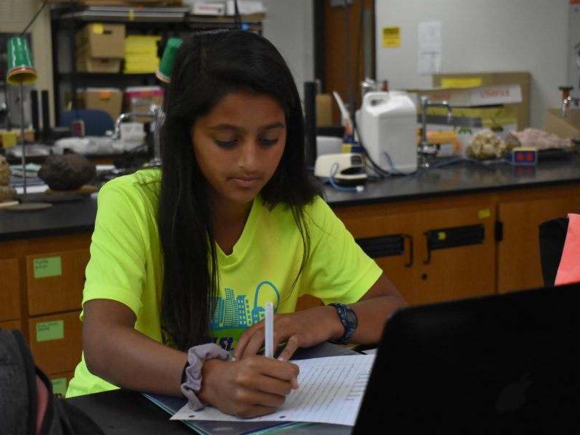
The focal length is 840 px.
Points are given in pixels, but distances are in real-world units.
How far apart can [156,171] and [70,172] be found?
1.35 m

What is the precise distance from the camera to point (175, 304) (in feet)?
4.27

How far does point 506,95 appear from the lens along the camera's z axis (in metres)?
4.17

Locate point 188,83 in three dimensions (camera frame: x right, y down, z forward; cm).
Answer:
(-16, -21, 129)

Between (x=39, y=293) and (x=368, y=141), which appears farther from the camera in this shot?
(x=368, y=141)

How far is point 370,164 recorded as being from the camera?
123 inches

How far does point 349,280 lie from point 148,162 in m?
1.86

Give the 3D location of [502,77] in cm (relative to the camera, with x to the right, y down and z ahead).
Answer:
(123, -81, 486)

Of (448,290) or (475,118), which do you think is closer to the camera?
(448,290)

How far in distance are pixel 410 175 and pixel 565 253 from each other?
1915 millimetres

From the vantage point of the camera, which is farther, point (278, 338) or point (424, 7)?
point (424, 7)

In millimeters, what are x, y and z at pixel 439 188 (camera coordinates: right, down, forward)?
(505, -99, 2818)

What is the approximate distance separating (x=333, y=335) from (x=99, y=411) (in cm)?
38

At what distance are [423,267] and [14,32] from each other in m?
3.91

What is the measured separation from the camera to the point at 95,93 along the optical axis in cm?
608

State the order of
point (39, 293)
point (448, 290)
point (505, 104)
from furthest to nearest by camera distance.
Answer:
point (505, 104) > point (448, 290) > point (39, 293)

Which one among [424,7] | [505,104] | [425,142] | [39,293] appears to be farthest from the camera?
[424,7]

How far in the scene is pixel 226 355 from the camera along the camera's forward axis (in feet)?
3.39

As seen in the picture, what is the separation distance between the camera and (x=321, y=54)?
23.2 feet

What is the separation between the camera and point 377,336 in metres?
1.34

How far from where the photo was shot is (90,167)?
274 centimetres

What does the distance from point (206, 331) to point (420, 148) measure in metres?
2.26

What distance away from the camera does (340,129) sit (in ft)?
13.3
